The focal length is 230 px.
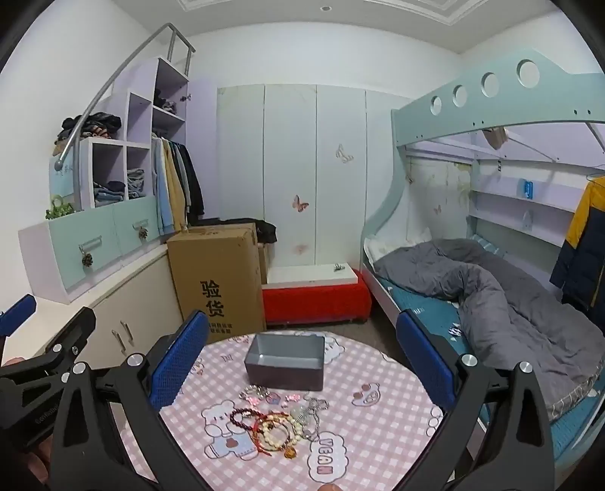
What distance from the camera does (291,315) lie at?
5.209 ft

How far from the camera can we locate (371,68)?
1454mm

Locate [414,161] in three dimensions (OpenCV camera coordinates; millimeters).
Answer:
(924, -697, 1664)

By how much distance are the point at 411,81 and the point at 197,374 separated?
2.342 metres

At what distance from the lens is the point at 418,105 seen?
1.158 m

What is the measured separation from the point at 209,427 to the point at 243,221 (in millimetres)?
1365

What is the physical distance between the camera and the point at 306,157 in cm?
164.0

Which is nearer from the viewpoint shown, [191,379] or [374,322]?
[191,379]

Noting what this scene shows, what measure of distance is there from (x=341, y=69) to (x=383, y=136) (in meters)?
0.655

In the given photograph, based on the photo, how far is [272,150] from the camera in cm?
161.1

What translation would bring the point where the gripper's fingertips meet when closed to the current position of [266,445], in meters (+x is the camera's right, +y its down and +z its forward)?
(-0.056, 0.273, 0.132)

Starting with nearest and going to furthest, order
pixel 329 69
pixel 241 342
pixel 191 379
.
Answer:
pixel 191 379 → pixel 241 342 → pixel 329 69

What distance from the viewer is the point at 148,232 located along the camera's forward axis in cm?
104.0

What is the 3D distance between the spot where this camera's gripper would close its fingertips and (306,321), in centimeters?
157.5

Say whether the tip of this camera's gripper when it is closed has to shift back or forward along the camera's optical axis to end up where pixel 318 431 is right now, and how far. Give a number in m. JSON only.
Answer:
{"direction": "forward", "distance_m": 0.161}

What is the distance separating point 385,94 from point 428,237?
49.01 inches

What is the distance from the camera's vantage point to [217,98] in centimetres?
145.8

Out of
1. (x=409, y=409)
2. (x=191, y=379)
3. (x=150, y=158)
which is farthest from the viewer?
(x=150, y=158)

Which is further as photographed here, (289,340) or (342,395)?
(289,340)

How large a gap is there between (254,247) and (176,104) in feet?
4.236

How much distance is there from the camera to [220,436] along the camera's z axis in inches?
10.54

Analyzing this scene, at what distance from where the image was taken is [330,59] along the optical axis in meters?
1.425

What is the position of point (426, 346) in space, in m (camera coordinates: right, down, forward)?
(0.051, 0.041, 0.080)

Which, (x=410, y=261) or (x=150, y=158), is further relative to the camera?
(x=410, y=261)

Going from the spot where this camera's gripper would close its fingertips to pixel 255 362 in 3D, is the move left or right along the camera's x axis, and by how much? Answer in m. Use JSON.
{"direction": "left", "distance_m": 0.096}

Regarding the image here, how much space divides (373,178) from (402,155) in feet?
1.032

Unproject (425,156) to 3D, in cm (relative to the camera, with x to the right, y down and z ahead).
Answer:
(102.5, -74.6, 162.9)
